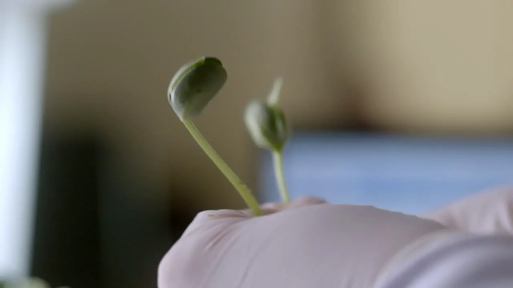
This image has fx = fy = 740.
Can I get the width of the pale green stem at (225, 168), in inches? about 0.1 inches
Planning a pinch grasp: is the tall sprout at (192, 106) narrower than the 0.29 inches finger gap? Return a boolean. false
Give your best guess for how wide the short sprout at (269, 131) is. Report lengths in inches. about 0.6 inches
Not the pixel distance, the real one: how far is the short sprout at (269, 131) from the tall sprout at (192, 106), in inches? about 2.3 inches
Hey, which is nearer the camera, the white latex glove at (289, 246) or the short sprout at (269, 131)? the white latex glove
